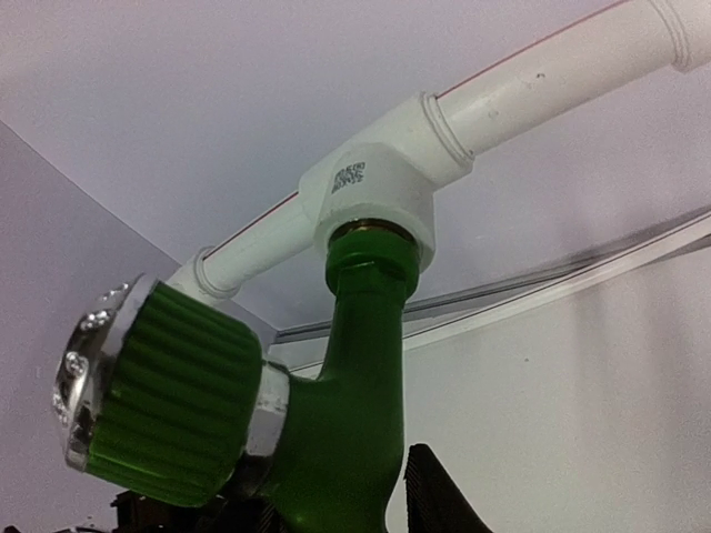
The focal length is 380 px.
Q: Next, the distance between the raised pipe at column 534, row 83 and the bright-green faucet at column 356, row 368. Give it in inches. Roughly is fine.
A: Around 4 in, point to point.
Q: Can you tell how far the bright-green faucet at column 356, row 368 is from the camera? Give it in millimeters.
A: I'd estimate 85 mm.
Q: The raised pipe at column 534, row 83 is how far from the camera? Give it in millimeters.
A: It's 94 mm away.
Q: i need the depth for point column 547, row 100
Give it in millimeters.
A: Depth: 96 mm.
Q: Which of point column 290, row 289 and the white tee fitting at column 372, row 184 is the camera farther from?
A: Point column 290, row 289 is the more distant one.
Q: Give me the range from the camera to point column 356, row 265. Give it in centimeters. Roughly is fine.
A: Roughly 10 cm.
